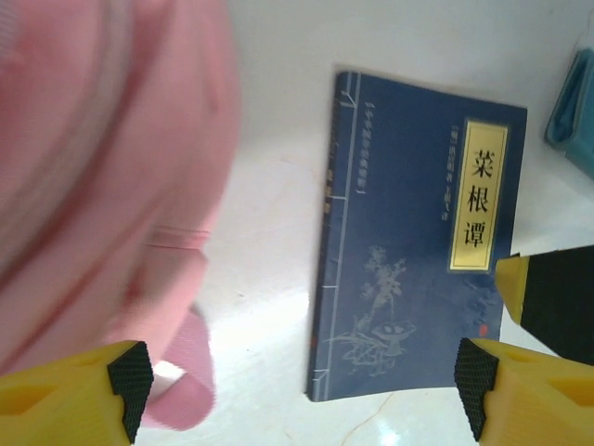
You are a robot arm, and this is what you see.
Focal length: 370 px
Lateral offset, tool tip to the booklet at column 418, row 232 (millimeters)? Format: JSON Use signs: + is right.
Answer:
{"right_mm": 70}
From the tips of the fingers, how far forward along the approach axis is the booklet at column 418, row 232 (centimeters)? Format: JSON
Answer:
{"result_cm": 12.5}
